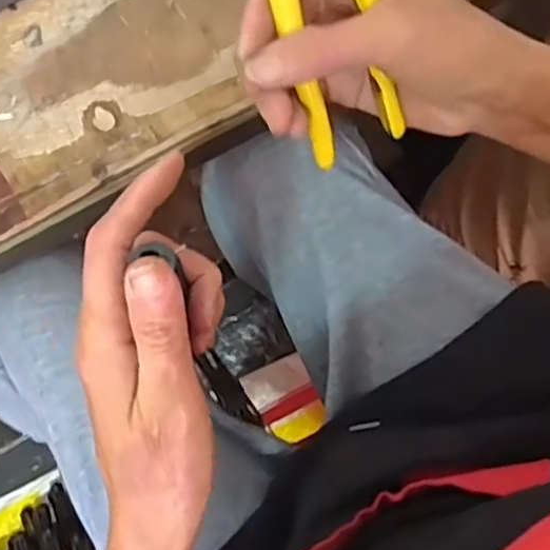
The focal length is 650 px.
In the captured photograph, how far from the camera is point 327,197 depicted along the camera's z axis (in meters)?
0.484

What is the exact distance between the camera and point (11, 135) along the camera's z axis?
1.332 ft

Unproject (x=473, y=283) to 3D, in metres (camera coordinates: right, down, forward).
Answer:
(0.145, 0.005, 0.498)

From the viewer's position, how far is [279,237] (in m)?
0.499

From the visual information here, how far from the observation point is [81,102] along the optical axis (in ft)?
1.356

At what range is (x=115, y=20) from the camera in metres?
0.426

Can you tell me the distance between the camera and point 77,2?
1.395 ft

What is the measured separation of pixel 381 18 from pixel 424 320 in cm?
27.0

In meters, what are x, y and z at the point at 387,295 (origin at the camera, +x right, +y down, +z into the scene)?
(0.079, 0.013, 0.481)

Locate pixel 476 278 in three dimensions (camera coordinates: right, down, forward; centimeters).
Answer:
(14.9, 0.1, 50.1)

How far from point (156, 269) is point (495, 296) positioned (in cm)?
34.0

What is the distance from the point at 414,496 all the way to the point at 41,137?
0.329 meters

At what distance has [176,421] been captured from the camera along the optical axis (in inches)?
9.73

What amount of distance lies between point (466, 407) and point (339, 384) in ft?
0.306

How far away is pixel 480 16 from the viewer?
10.93 inches

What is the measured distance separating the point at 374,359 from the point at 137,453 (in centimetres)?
28.2

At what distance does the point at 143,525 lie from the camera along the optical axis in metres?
0.261

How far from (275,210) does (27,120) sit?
0.188 meters
